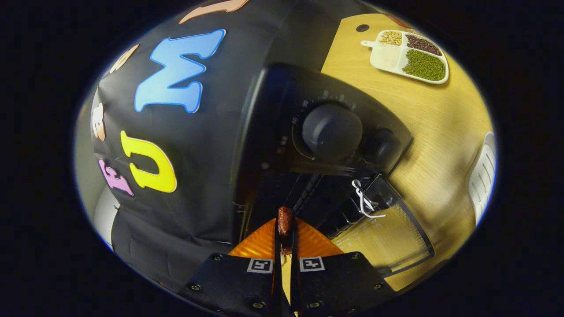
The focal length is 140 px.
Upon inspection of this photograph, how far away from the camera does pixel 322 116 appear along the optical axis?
7.2 cm

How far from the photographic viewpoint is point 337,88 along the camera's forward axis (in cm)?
7.1

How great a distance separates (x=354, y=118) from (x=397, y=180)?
13.8 centimetres

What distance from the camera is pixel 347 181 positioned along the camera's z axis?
5.77 inches

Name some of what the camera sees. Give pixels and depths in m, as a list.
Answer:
- sausage (284, 221): 0.110 m
- oven (282, 145): 0.086 m

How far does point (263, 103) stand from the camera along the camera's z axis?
2.66 inches

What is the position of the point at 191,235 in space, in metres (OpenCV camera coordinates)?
(-0.581, 0.533, 0.635)

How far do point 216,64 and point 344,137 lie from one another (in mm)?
420

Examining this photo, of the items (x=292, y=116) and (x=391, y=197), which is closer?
(x=292, y=116)

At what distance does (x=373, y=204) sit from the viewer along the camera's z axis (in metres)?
0.12

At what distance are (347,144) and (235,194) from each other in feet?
0.30

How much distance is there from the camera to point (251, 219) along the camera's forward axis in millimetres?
136

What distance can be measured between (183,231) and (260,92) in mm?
967

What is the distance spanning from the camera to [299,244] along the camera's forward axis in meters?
0.09

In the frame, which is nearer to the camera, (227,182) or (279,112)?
(279,112)

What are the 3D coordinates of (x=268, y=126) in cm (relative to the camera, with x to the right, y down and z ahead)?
(-0.8, -2.2, 7.6)

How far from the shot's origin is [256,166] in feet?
0.30

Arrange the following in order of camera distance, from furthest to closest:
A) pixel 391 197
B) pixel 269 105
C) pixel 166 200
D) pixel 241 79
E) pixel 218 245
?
pixel 218 245
pixel 166 200
pixel 241 79
pixel 391 197
pixel 269 105
